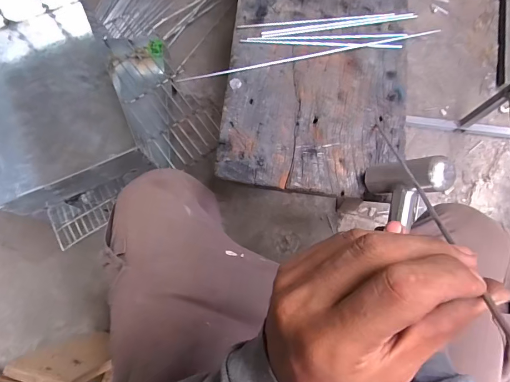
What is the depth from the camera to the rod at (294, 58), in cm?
47.1
